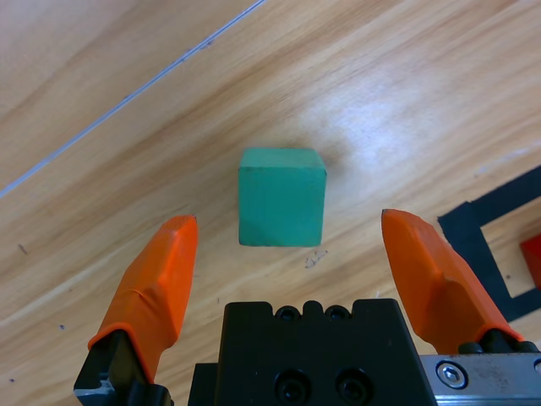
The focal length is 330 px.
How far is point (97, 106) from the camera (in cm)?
17.8
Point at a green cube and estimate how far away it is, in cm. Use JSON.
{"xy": [281, 197], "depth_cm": 15.4}
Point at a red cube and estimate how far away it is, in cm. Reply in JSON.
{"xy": [532, 258], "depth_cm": 20.4}
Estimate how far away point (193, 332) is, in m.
0.235
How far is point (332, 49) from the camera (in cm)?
16.8
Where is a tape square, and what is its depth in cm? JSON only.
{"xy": [499, 212], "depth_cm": 20.0}
